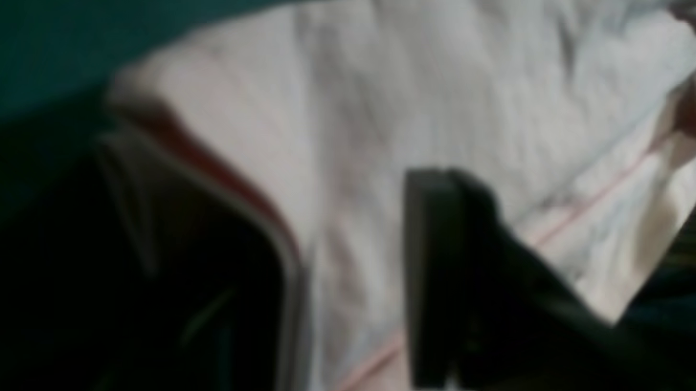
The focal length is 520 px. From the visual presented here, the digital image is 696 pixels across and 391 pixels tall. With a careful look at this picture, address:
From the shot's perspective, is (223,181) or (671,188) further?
(671,188)

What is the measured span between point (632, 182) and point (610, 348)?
322mm

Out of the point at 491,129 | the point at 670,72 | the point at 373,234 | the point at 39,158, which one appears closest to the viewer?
the point at 39,158

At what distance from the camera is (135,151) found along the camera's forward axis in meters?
0.102

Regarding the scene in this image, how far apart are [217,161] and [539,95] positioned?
169 mm

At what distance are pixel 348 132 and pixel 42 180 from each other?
7.6cm

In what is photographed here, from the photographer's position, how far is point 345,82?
147 mm

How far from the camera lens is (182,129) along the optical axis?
0.097m

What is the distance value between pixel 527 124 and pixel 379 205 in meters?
0.097

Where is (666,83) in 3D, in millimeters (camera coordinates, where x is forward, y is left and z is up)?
(330, -203, 71)

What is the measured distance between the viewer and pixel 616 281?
0.337 m

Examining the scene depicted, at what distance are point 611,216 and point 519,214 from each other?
132 millimetres

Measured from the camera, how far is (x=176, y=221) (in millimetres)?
102

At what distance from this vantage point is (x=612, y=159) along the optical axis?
0.326 m

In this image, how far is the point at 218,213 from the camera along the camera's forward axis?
10.3 cm

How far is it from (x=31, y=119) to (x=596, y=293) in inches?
12.17

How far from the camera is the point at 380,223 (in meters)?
0.152

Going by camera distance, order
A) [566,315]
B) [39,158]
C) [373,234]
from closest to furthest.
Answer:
[566,315], [39,158], [373,234]

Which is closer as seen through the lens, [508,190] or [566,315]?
[566,315]

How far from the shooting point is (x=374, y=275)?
0.147m

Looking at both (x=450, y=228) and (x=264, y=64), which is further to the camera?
(x=264, y=64)

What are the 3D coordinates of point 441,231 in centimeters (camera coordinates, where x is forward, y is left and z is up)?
(9.1, -1.7, -0.7)

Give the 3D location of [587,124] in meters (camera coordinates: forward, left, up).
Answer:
(0.257, -0.119, 0.035)
